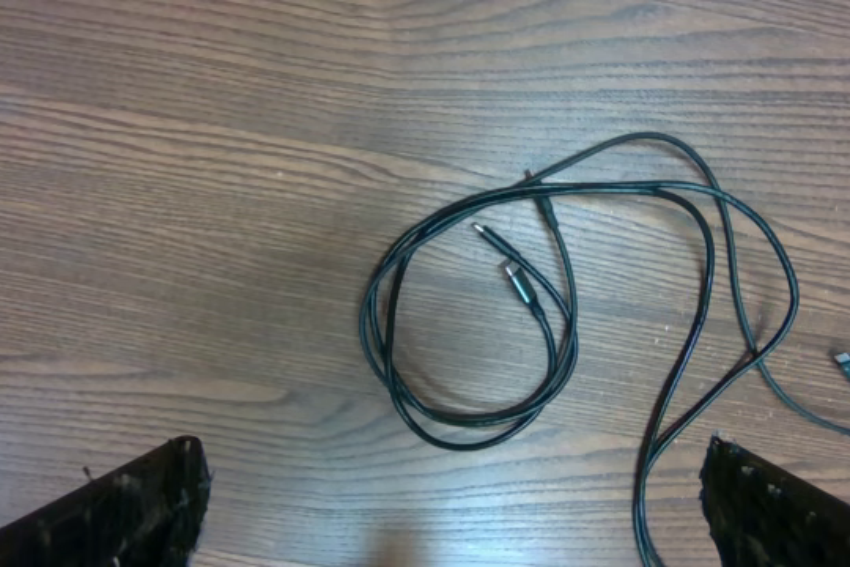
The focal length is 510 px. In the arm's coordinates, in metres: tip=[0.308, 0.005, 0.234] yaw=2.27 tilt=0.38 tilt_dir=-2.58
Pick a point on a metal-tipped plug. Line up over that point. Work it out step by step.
Metal-tipped plug: pixel (517, 276)
Going straight down, the gripper lands at: (439, 307)
Offset right in the picture ~ 0.050 m
Offset up in the picture ~ 0.021 m
Picture right, in the arm's axes = (cos(yaw), sin(yaw)) = (cos(2.27), sin(2.27)) = (-0.644, 0.765)
Picture up, in the arm's axes = (-sin(yaw), cos(yaw)) = (-0.765, -0.644)
Move = offset right * picture right + offset up * picture up = 0.050 * (-0.644, 0.765) + 0.021 * (-0.765, -0.644) = (-0.048, 0.025) m
New position = tip + move = (0.308, 0.005) + (-0.048, 0.025) = (0.260, 0.030) m
Distance to move = sqrt((-0.048)**2 + 0.025**2) = 0.054 m
Lined up before moving (within 0.02 m)? 0.054 >= 0.02, so no
